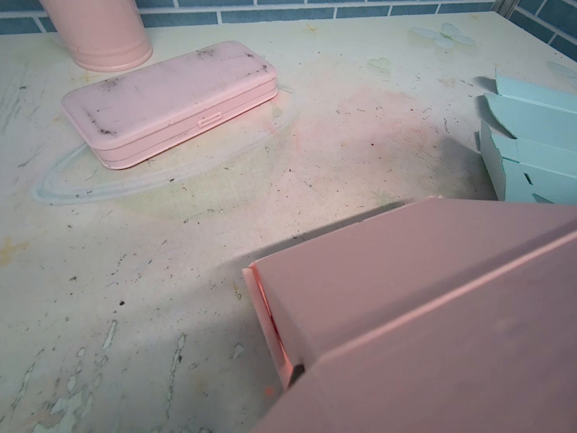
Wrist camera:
Q: Looking at this photo, what's the depth of the pink box at (137, 113), in cm? Round it.
A: 23 centimetres
Q: Looking at this picture, how long is the pink box at (137, 113), in cm? Round it.
A: 20 centimetres
